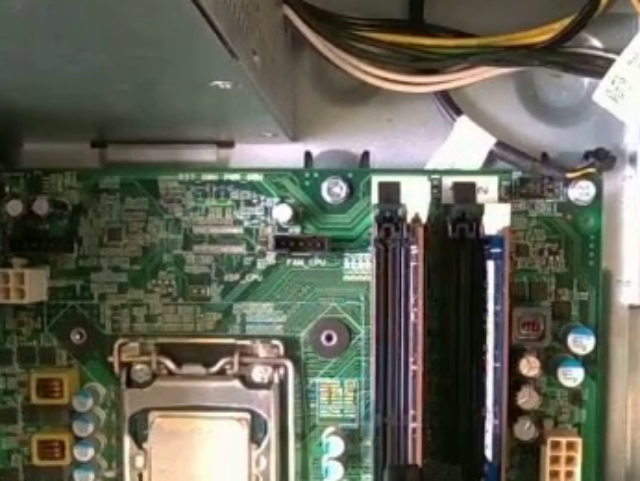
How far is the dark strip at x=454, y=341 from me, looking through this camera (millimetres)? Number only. 198
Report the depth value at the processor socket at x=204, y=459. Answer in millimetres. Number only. 213
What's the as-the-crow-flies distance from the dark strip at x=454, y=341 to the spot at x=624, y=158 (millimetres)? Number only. 80
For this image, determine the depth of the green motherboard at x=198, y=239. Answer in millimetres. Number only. 219
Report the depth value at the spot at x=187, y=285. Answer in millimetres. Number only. 219
